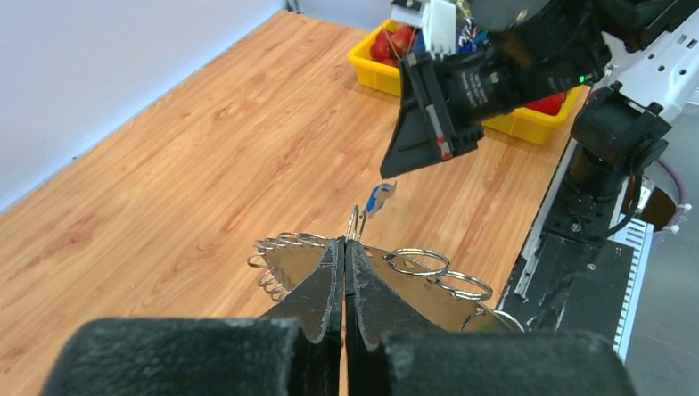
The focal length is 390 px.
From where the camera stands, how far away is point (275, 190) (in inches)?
22.90

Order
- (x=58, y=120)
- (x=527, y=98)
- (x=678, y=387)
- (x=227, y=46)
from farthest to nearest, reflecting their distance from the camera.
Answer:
(x=227, y=46) → (x=58, y=120) → (x=678, y=387) → (x=527, y=98)

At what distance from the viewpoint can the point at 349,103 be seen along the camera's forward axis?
69.5 centimetres

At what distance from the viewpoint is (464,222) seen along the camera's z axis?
516mm

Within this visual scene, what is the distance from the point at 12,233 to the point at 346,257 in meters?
0.68

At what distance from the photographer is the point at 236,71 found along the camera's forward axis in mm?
791

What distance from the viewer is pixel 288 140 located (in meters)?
0.65

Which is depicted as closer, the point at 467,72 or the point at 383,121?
the point at 467,72

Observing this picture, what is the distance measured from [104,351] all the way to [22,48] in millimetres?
746

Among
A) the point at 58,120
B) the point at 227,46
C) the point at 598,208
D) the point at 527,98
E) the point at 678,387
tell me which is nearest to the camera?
the point at 527,98

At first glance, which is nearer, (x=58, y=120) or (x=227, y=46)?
(x=58, y=120)

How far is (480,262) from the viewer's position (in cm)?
47.8

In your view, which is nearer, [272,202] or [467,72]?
[467,72]

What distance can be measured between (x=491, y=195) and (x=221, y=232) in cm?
38.3

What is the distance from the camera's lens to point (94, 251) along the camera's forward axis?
53.8cm

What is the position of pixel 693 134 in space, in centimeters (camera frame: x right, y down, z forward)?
(51.8, -9.6, 57.7)

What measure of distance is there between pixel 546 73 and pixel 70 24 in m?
0.69

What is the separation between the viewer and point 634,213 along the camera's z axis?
49.4cm

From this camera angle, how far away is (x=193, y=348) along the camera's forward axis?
0.107ft

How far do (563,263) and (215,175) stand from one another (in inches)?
19.97

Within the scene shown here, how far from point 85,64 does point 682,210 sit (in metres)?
0.92

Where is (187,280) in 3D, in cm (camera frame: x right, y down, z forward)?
(-21.0, 10.7, 49.8)

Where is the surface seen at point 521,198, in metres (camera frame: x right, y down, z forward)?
(0.238, 0.001, 0.534)
